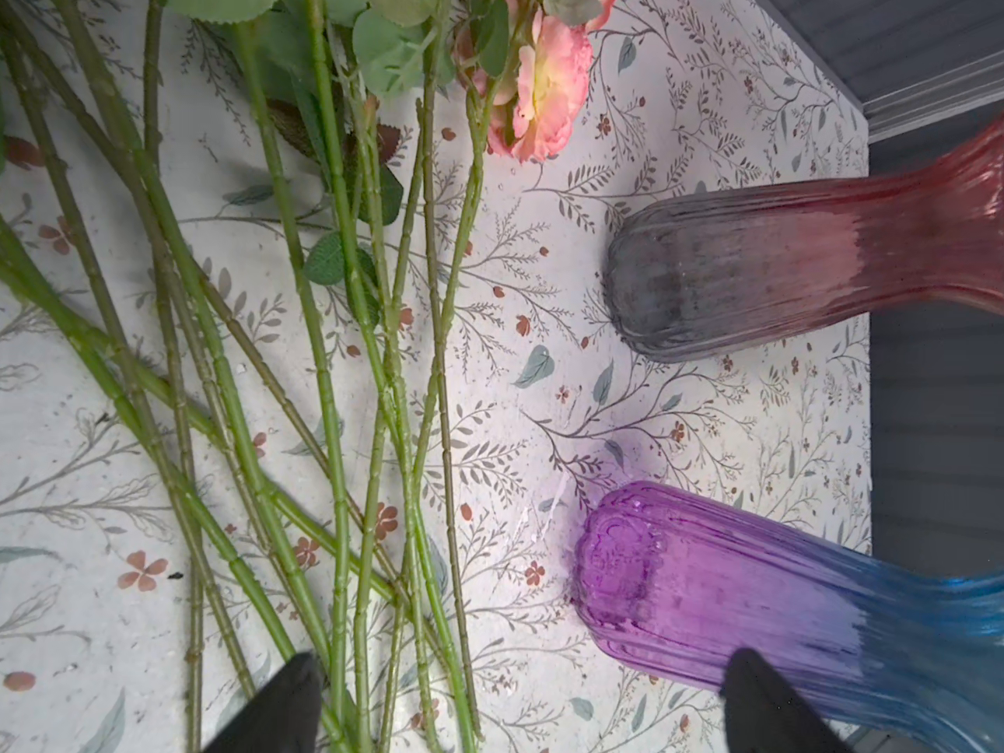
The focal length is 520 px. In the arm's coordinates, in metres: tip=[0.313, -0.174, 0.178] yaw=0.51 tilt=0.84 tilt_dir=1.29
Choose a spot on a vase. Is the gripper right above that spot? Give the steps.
Vase: pixel (741, 267)
Where the gripper would land: (283, 544)
Error right in the picture ≈ 0.208 m
Error up in the picture ≈ 0.123 m
Picture right, in the arm's axes = (cos(yaw), sin(yaw)) = (cos(0.51), sin(0.51)) = (0.873, 0.488)
Picture up, in the arm's axes = (-sin(yaw), cos(yaw)) = (-0.488, 0.873)
Move = error right * picture right + error up * picture up = 0.208 * (0.873, 0.488) + 0.123 * (-0.488, 0.873) = (0.122, 0.209) m
Target = tip + move = (0.313, -0.174) + (0.122, 0.209) = (0.435, 0.035) m
Distance to move = sqrt(0.122^2 + 0.209^2) = 0.242 m
Lined up (within 0.02 m)? 0.242 >= 0.02, so no
